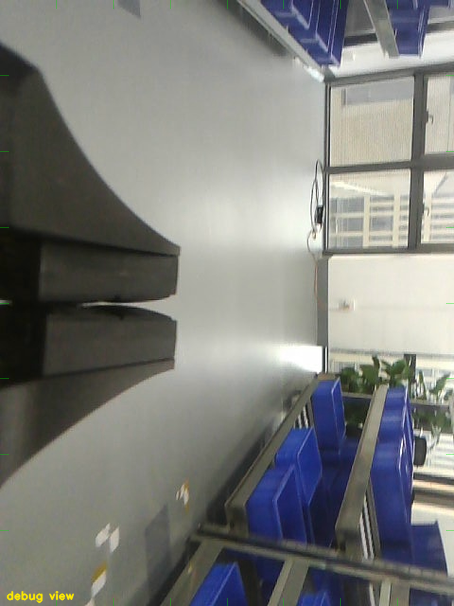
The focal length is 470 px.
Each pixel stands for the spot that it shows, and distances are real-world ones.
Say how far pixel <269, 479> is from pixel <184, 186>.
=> approximately 1.52 m
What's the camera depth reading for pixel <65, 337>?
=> approximately 0.08 m
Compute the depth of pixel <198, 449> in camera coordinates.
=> approximately 2.20 m
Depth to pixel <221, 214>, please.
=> approximately 2.41 m
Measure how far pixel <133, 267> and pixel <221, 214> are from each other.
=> approximately 2.35 m
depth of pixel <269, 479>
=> approximately 2.43 m
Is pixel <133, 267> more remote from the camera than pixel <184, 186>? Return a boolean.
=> false
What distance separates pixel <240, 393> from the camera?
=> approximately 2.66 m
